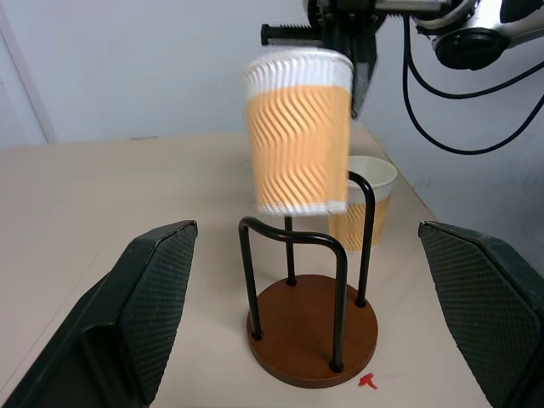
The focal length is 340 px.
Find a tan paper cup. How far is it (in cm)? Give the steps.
Location: (299, 87)
Opposite edges: (298, 48), (298, 215)
Size in pixels = 215 − 48 = 167 px
True size ≈ 8.9 cm
Depth = focal length × true size ÷ size in pixels = 340 × 8.9 ÷ 167 = 18.1 cm
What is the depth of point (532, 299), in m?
0.06
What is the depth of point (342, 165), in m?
0.19
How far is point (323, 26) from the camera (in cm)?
23.1
